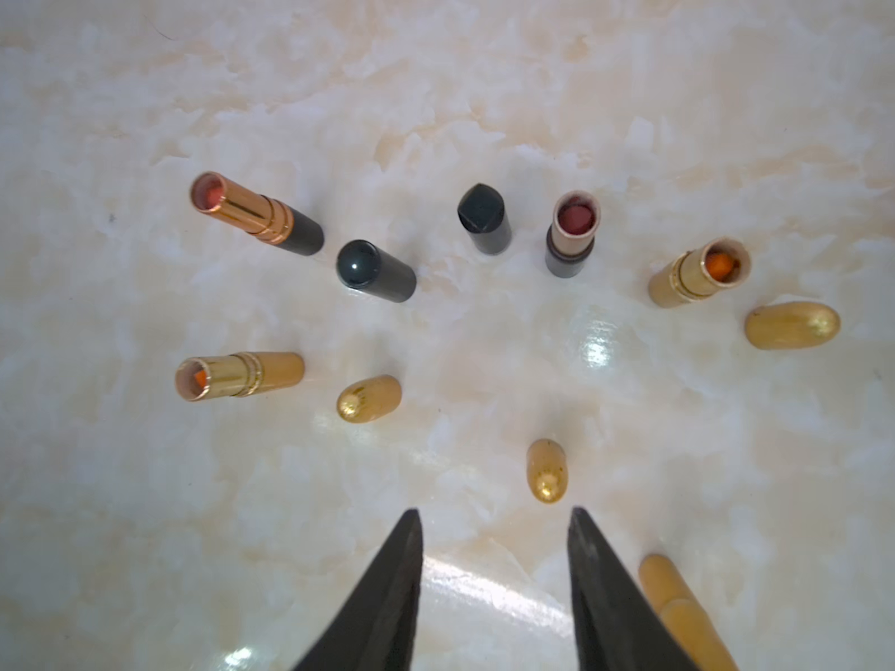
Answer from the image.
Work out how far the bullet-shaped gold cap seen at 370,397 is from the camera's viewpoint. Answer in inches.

6.6

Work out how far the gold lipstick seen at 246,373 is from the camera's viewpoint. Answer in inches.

6.5

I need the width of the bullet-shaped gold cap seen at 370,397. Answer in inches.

0.7

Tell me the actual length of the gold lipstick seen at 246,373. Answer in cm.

5.5

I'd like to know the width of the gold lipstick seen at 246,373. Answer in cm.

1.7

